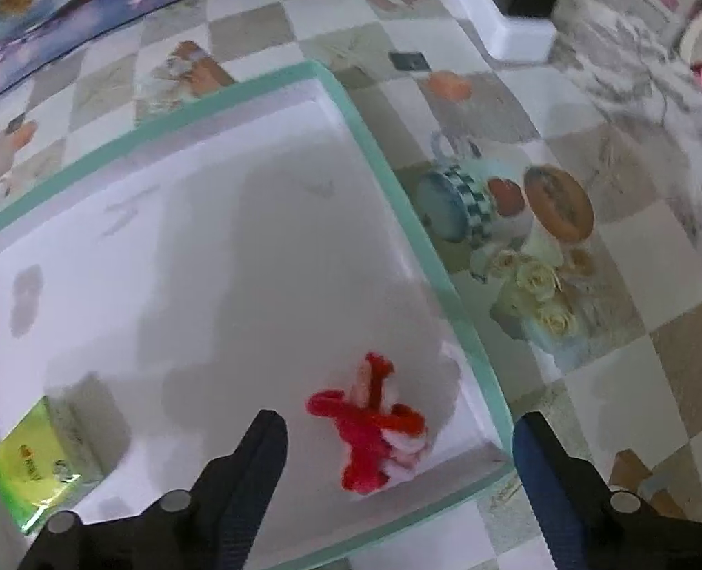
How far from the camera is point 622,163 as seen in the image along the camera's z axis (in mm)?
230

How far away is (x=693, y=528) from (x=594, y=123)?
0.269m

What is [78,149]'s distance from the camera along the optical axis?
25.4 centimetres

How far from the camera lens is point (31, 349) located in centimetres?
19.9

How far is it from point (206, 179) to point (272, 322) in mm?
97

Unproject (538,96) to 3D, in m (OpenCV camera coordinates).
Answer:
(0.126, -0.134, 0.253)

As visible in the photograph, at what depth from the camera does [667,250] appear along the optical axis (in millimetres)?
201

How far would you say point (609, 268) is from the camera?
205 mm

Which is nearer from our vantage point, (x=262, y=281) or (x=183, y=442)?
(x=183, y=442)

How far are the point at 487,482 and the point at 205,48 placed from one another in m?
0.337

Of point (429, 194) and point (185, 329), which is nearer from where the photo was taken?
point (185, 329)

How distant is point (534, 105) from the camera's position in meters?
0.250

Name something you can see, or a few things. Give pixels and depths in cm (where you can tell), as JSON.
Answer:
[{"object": "white power strip", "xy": [523, 39], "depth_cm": 25.1}, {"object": "tissue pack", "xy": [37, 463]}]

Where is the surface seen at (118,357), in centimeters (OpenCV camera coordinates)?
(-12.2, 3.6, 19.5)

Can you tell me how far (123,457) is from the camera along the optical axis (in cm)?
17.7

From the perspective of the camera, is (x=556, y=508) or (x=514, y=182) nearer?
(x=556, y=508)

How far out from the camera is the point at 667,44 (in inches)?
11.44

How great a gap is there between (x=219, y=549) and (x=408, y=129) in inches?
9.15
